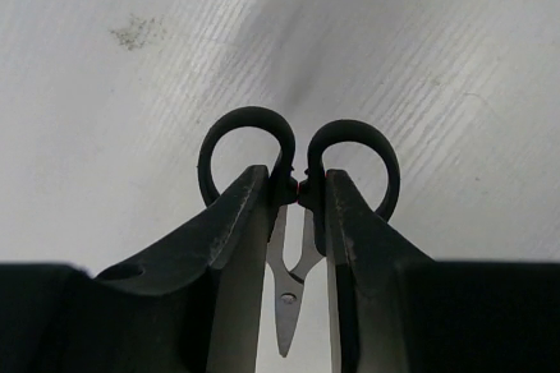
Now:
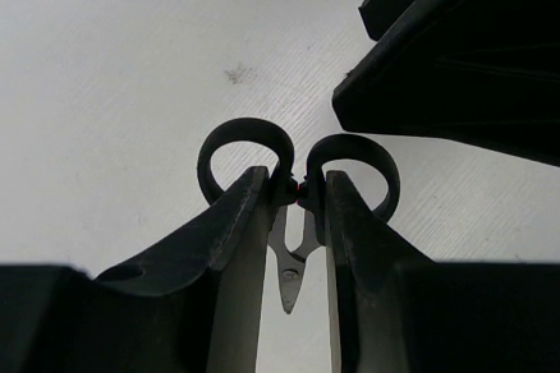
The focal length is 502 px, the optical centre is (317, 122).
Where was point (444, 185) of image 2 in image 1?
[491, 161]
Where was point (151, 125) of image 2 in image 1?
[13, 136]
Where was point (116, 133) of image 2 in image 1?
out of view
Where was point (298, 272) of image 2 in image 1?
moved
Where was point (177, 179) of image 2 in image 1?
[77, 210]
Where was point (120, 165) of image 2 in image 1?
out of view
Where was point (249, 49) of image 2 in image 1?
out of view
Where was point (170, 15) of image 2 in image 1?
out of view
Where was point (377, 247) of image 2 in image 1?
on the gripper
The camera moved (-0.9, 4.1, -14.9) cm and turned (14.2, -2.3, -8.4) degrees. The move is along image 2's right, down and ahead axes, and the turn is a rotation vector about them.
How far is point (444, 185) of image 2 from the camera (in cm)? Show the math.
Match in image 1: (491, 161)
Lens distortion: small
With the camera's turn undone = (491, 161) rotated by (-14.2, 2.3, 8.4) degrees = (507, 322)
Disparity in y = 322 - 185 = 137 px
Pixels from centre = 322 - 122 = 200 px
Depth = (focal length · move down - pixels from centre · move ahead) / disparity = (502 · 4.1 - 200 · (-14.9)) / 137 = (2058.2 - (-2980)) / 137 = 5038.2 / 137 = 36.8 cm
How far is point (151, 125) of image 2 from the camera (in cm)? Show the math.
Match in image 1: (13, 136)
Lens distortion: small
With the camera's turn undone = (13, 136) rotated by (-14.2, 2.3, 8.4) degrees = (24, 217)
Disparity in x = 24 - 151 = -127 px
Pixels from centre = 24 - 317 = -293 px
Depth = (focal length · move right - pixels from centre · move ahead) / disparity = (502 · (-0.9) - (-293) · (-14.9)) / (-127) = (-451.8 - 4365.7) / (-127) = -4817.5 / (-127) = 37.9 cm
